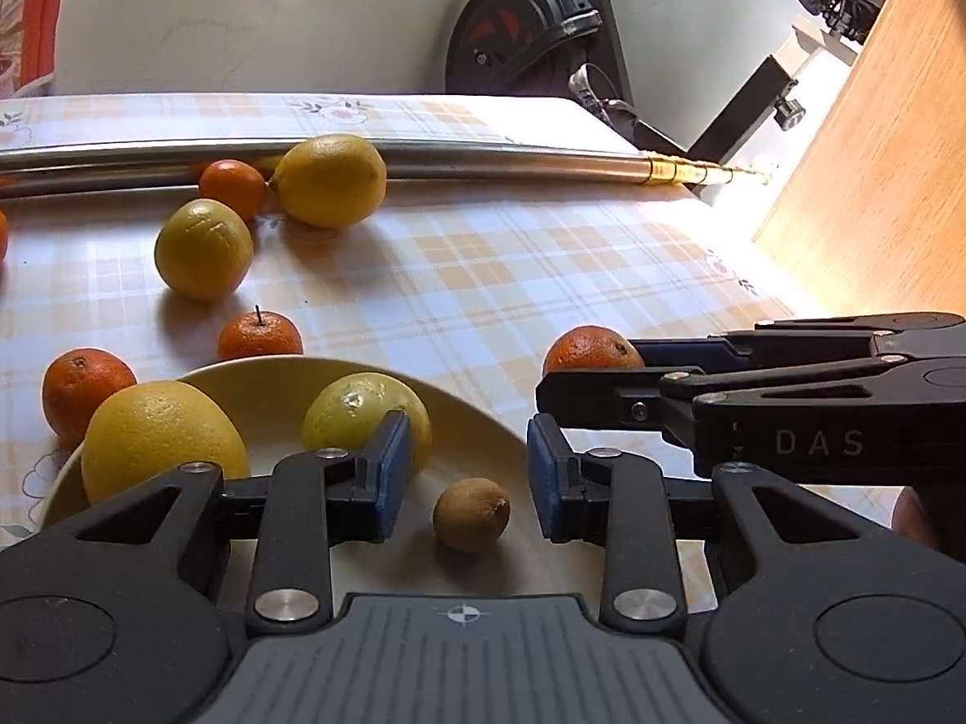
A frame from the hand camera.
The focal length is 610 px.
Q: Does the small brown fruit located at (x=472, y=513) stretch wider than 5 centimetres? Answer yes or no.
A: no
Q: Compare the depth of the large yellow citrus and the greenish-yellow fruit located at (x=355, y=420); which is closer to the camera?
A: the large yellow citrus
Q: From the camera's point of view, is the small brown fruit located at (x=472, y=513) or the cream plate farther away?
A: the cream plate
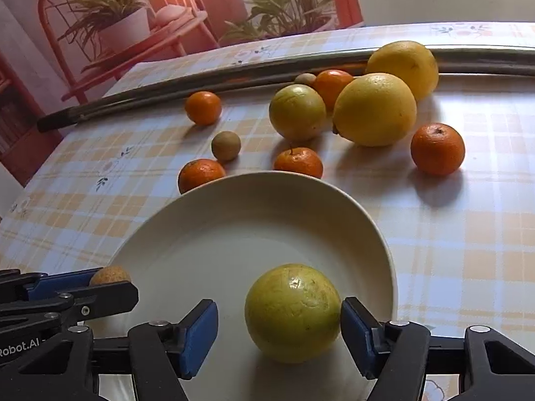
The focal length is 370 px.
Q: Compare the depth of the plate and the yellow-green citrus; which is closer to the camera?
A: the yellow-green citrus
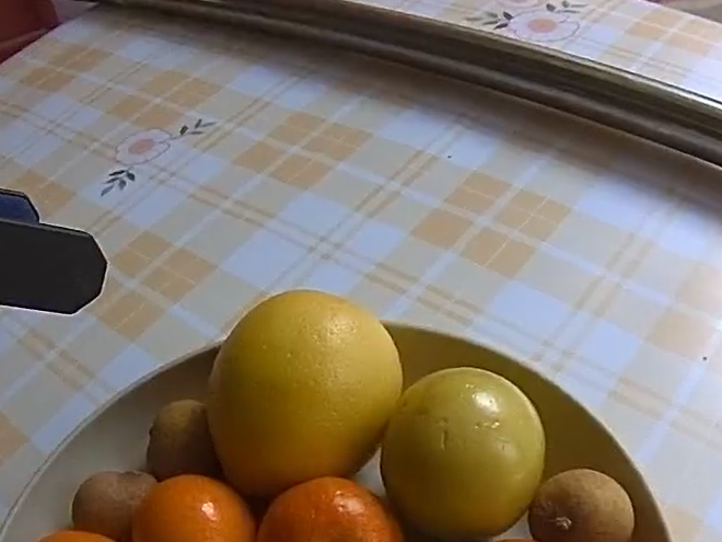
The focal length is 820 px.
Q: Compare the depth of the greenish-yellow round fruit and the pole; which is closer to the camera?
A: the greenish-yellow round fruit
